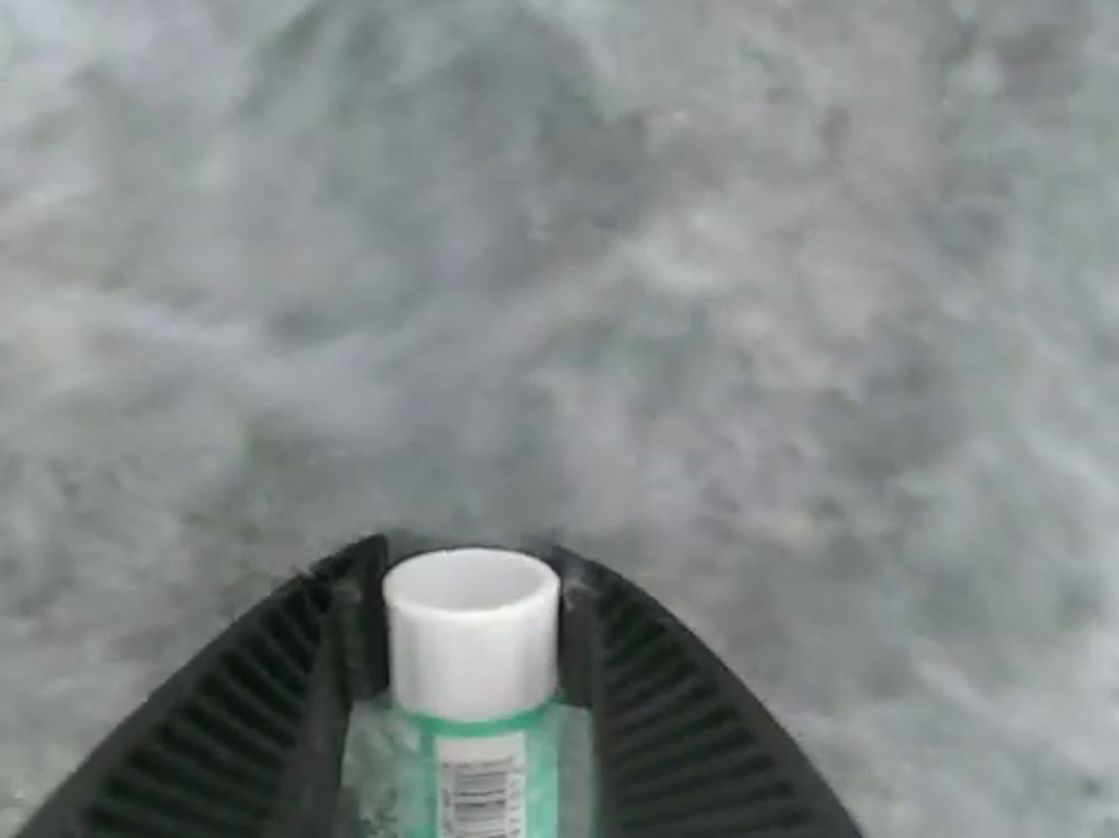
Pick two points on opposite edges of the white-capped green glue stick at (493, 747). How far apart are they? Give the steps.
Actual size: about 1.8 cm
Endpoints: (401, 747), (557, 747)
Apparent size = 557 - 401 = 156 px
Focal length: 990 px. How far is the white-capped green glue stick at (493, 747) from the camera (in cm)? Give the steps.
Distance from the camera = focal length * actual size / apparent size = 990 * 1.8 / 156 = 11.4 cm
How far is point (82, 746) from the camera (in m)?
0.125
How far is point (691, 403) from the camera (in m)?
0.118
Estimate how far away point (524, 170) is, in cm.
11.1
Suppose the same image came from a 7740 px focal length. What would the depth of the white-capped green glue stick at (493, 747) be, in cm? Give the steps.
Distance from the camera = focal length * actual size / apparent size = 7740 * 1.8 / 156 = 89.3 cm
